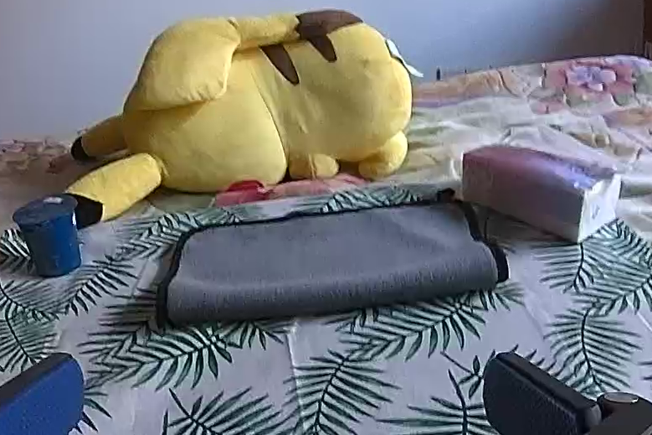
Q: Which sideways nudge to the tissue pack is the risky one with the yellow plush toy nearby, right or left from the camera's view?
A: left
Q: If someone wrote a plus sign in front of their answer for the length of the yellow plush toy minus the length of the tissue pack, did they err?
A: no
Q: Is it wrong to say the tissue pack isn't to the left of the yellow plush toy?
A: no
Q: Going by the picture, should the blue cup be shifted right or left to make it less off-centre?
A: right
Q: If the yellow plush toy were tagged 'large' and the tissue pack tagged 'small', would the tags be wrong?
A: no
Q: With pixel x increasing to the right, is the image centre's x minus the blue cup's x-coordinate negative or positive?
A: positive
